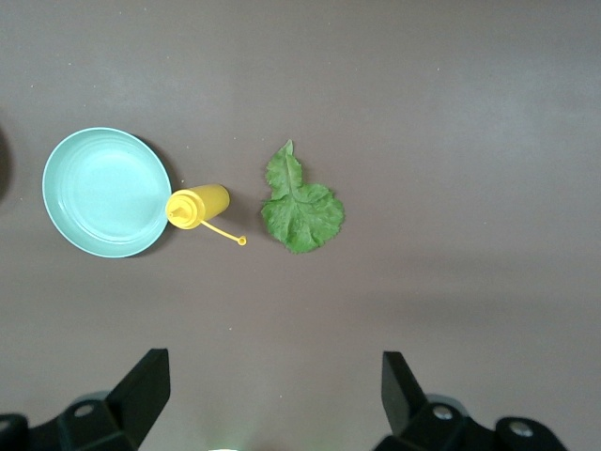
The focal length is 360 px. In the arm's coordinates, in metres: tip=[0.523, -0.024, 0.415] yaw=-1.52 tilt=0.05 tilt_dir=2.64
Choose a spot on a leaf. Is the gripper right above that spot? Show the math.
Leaf: at (303, 216)
Going straight down, the gripper lands at: (300, 223)
Error right in the image ~ 0.005 m
Error up in the image ~ 0.011 m
Image right, in the arm's axes = (cos(yaw), sin(yaw)) = (cos(-1.52), sin(-1.52)) = (0.051, -0.999)
Image up, in the arm's axes = (-sin(yaw), cos(yaw)) = (0.999, 0.051)
Move = error right * image right + error up * image up = 0.005 * (0.051, -0.999) + 0.011 * (0.999, 0.051) = (0.011, -0.004) m
Goal = tip + move = (0.523, -0.024) + (0.011, -0.004) = (0.534, -0.028) m
Length of the move = sqrt(0.011**2 + (-0.004)**2) = 0.012 m
Lined up (within 0.02 m)? 0.012 < 0.02, so yes
